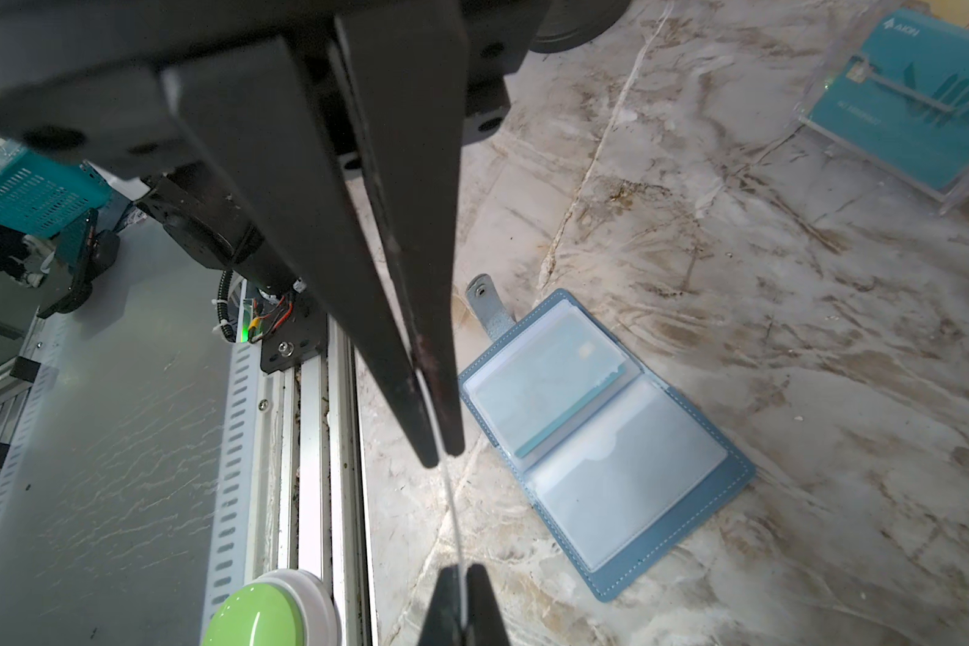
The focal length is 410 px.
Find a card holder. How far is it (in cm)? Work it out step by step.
Position in the image: (624, 467)
Endpoints: (526, 493), (659, 379)
Size in pixels = √((659 - 526)² + (493 - 379)²) = 175 px
True size ≈ 10.0 cm
Distance from the camera = focal length × true size / size in pixels = 410 × 10.0 / 175 = 23.4 cm
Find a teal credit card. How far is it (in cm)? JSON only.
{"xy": [921, 62], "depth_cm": 22.3}
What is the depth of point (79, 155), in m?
0.07
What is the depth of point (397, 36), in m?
0.06
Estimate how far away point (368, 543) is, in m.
0.28
